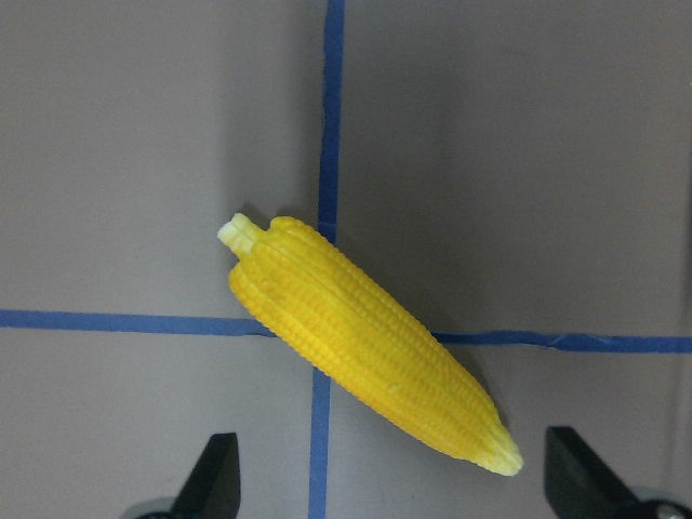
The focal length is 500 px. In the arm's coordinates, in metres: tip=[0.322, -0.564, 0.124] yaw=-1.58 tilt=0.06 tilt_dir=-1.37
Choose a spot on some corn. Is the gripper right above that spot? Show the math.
Corn: at (292, 278)
Where the gripper would land: (366, 366)
Gap right in the image ≈ -0.034 m
Gap up in the image ≈ 0.044 m
Image right, in the arm's axes = (cos(yaw), sin(yaw)) = (cos(-1.58), sin(-1.58)) = (-0.009, -1.000)
Image up, in the arm's axes = (-sin(yaw), cos(yaw)) = (1.000, -0.009)
Move = gap right × image right + gap up × image up = -0.034 × (-0.009, -1.000) + 0.044 × (1.000, -0.009) = (0.044, 0.034) m
Goal = tip + move = (0.322, -0.564) + (0.044, 0.034) = (0.366, -0.530) m
Distance to move = √(0.044² + 0.034²) = 0.056 m
Lined up (within 0.02 m)? 0.056 ≥ 0.02, so no
